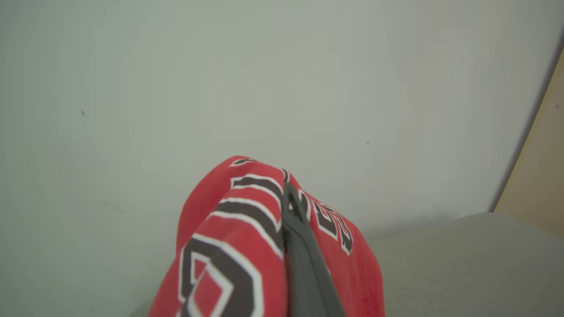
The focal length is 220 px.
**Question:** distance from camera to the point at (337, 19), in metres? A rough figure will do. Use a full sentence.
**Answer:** The depth of the point at (337, 19) is 0.36 metres.

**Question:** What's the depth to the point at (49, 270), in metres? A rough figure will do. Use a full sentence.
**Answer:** The estimated depth of the point at (49, 270) from the camera is 0.36 metres.

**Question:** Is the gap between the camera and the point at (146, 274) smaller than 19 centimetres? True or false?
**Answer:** False.

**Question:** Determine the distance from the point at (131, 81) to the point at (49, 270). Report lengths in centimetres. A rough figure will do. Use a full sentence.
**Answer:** The 3D distance between the point at (131, 81) and the point at (49, 270) comes to 37 centimetres.

